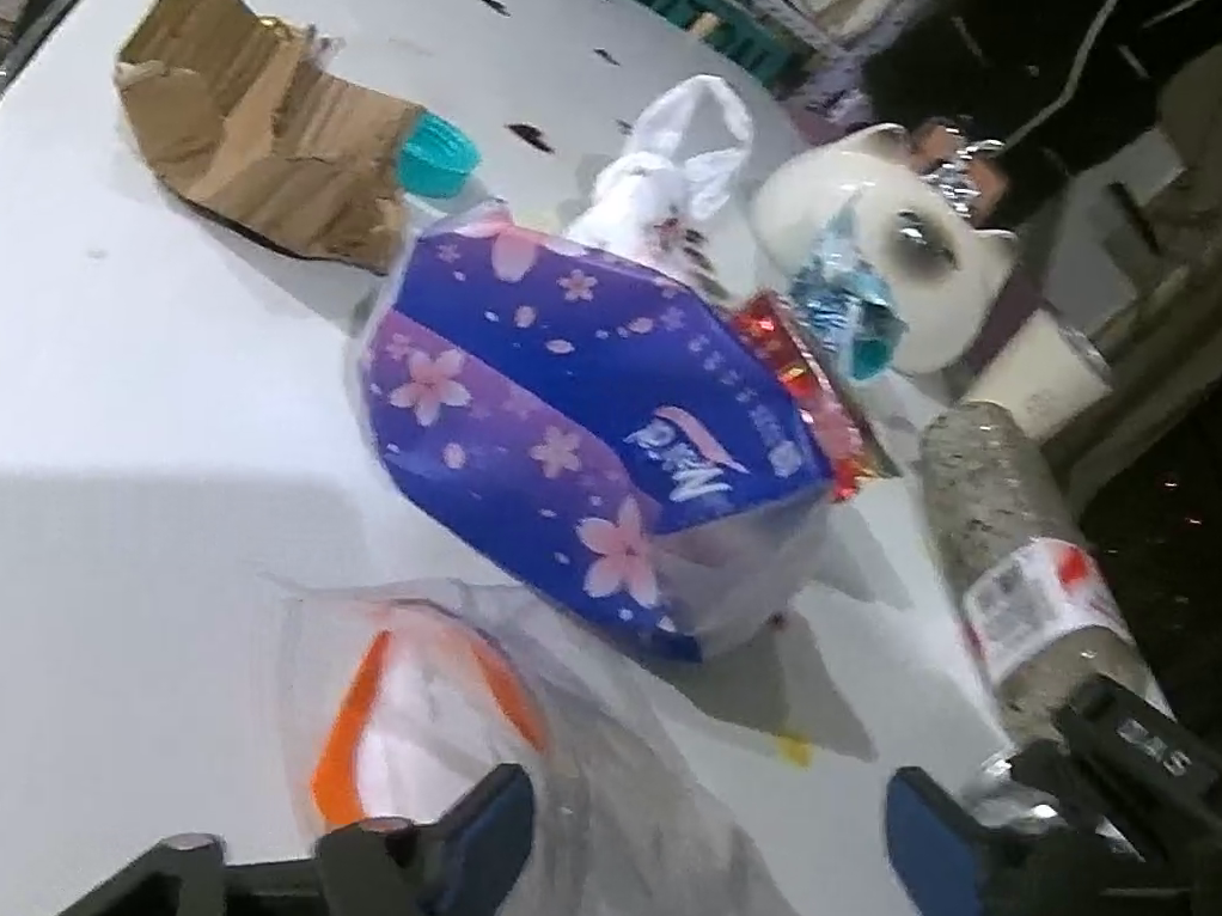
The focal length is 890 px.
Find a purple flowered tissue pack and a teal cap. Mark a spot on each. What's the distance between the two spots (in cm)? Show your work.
Purple flowered tissue pack: pixel (570, 411), depth ~ 19.7 cm
Teal cap: pixel (439, 154), depth ~ 30.4 cm
Offset in the image plane ~ 14.5 cm
Depth offset = 30.4 - 19.7 = 10.7 cm
Straight-line distance = sqrt(offset in the image plane**2 + depth offset**2) = sqrt(14.5**2 + 10.7**2) = 18.0 cm
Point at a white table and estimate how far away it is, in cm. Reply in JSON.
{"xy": [56, 447], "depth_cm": 14.4}
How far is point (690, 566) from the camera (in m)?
0.207
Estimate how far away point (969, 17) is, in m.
1.013
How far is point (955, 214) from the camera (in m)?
0.523
